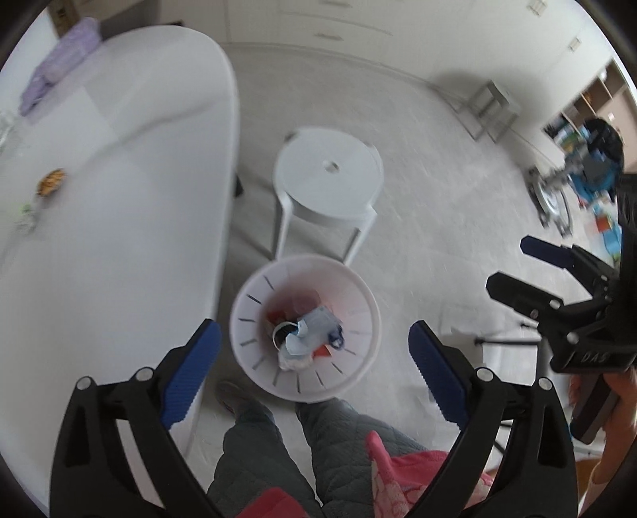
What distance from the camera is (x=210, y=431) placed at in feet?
2.433

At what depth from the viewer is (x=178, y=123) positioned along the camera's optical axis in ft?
0.684

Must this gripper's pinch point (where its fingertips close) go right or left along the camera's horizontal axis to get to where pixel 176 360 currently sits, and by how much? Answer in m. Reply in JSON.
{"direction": "left", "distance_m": 0.051}

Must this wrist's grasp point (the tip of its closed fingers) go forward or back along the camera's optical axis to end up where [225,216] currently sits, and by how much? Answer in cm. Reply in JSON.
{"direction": "forward", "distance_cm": 6.1}

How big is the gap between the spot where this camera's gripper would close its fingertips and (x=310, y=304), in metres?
0.479

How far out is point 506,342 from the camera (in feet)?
2.597

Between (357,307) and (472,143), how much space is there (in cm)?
159.0

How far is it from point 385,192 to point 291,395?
973 mm

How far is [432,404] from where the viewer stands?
0.875 meters

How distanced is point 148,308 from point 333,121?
4.221ft

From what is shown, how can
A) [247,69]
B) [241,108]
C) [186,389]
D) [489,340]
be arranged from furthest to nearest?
1. [247,69]
2. [241,108]
3. [489,340]
4. [186,389]

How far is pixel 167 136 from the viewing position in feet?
0.666

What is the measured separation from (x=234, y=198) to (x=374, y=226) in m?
0.617

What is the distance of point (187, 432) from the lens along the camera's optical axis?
0.144 m

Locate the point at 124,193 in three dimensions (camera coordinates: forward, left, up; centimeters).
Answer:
(18.3, 18.8, 6.6)

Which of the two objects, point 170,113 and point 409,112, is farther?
point 409,112

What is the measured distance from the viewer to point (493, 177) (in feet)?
4.082

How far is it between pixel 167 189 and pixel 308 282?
0.376 m

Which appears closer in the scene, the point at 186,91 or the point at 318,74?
the point at 186,91

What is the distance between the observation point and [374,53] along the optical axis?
1263mm

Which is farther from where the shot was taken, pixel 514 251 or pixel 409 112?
pixel 409 112

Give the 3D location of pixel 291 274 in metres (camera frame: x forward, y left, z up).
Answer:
(0.487, 0.046, -0.030)

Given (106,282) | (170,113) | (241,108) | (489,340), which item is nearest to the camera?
(106,282)

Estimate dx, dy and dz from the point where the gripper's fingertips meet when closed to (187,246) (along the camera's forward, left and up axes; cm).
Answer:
(4.9, 10.2, 4.6)

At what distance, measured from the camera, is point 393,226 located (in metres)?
1.045

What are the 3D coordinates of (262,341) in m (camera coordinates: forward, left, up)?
(0.504, 0.113, -0.177)

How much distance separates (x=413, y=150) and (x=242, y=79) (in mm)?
1140
